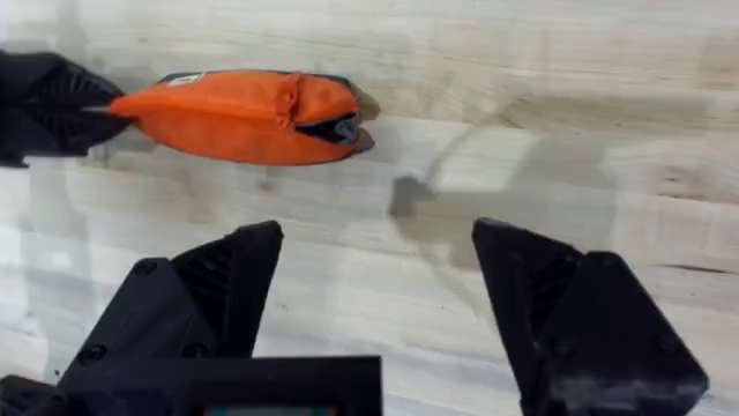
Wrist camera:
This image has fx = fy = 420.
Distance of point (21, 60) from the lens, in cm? ~36.2 cm.
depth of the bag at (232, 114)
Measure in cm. ~34.1 cm.
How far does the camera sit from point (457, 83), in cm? ~38.5 cm.
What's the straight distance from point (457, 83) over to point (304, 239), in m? ~0.216 m.
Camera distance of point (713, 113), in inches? ~13.4 in.
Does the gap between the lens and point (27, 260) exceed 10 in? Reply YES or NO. YES.
